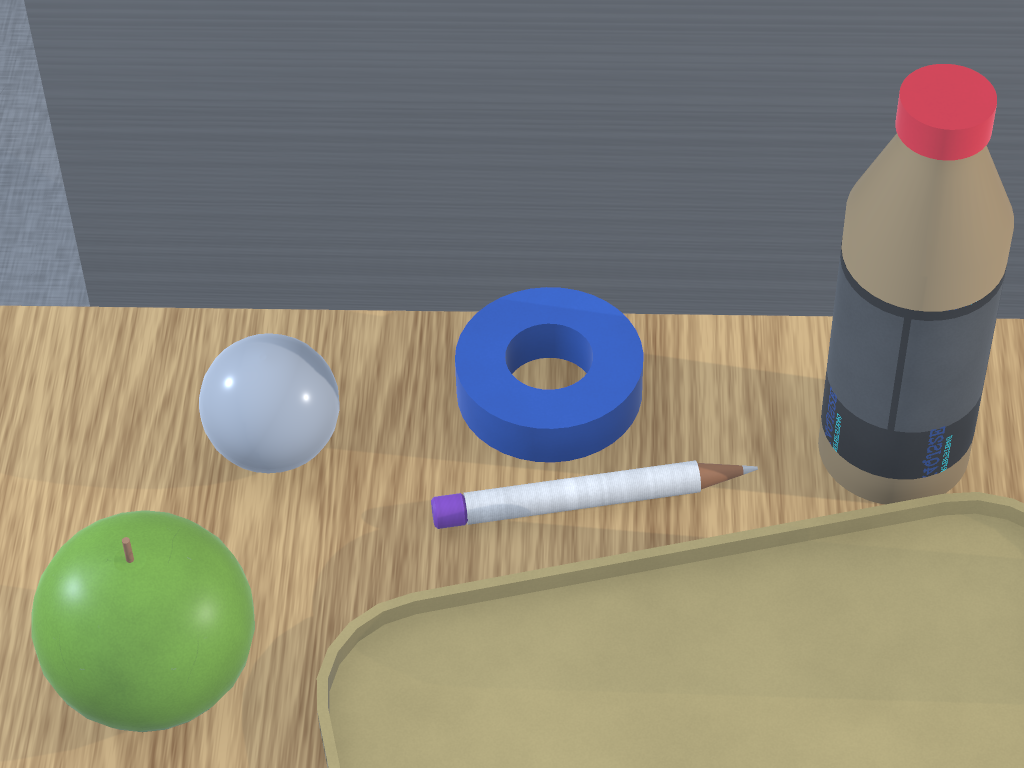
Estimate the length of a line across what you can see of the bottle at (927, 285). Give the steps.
True size ≈ 5.3 cm
Endpoints: (838, 269), (999, 299)
Apparent size = √((999 − 838)² + (299 − 269)²) = 164 px
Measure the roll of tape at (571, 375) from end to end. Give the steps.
True size ≈ 6.8 cm
Endpoints: (455, 371), (642, 378)
Apparent size = √((642 − 455)² + (378 − 371)²) = 187 px
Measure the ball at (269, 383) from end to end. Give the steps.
True size ≈ 4.9 cm
Endpoints: (269, 333), (269, 472)
Apparent size = 472 − 333 = 139 px
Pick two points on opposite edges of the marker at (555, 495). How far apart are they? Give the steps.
True size ≈ 11.7 cm
Endpoints: (432, 513), (757, 468)
Apparent size = √((757 − 432)² + (513 − 468)²) = 328 px
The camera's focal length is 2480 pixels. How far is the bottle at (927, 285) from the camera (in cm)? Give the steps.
Depth = focal length × true size ÷ apparent size = 2480 × 5.3 ÷ 164 = 80.1 cm
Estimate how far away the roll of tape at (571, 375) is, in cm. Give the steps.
Depth = focal length × true size ÷ apparent size = 2480 × 6.8 ÷ 187 = 90.2 cm
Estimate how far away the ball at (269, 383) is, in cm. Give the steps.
Depth = focal length × true size ÷ apparent size = 2480 × 4.9 ÷ 139 = 87.4 cm
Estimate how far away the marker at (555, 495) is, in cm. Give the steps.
Depth = focal length × true size ÷ apparent size = 2480 × 11.7 ÷ 328 = 88.5 cm
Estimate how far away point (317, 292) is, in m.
1.389
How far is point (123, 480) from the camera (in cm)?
89.3
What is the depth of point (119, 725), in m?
0.797
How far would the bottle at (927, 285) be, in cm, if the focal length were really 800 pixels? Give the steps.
Depth = focal length × true size ÷ apparent size = 800 × 5.3 ÷ 164 = 25.9 cm
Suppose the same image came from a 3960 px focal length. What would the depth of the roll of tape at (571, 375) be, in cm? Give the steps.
Depth = focal length × true size ÷ apparent size = 3960 × 6.8 ÷ 187 = 144.0 cm
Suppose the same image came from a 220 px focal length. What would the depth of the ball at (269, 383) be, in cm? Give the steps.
Depth = focal length × true size ÷ apparent size = 220 × 4.9 ÷ 139 = 7.8 cm
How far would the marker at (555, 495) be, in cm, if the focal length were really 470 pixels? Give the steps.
Depth = focal length × true size ÷ apparent size = 470 × 11.7 ÷ 328 = 16.8 cm
